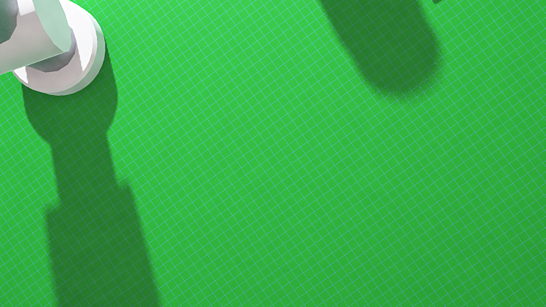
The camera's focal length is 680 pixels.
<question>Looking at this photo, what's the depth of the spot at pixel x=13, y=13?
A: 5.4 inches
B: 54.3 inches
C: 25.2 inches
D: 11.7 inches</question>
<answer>C</answer>
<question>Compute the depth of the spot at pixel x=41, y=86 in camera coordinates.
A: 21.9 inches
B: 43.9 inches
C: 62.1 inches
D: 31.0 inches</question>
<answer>D</answer>
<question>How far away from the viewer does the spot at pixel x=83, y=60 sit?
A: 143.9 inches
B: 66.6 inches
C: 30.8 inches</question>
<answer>C</answer>
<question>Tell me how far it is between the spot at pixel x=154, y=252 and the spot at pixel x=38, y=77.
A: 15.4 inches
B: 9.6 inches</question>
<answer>B</answer>
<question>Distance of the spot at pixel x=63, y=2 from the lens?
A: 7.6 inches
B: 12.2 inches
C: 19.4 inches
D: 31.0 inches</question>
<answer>D</answer>
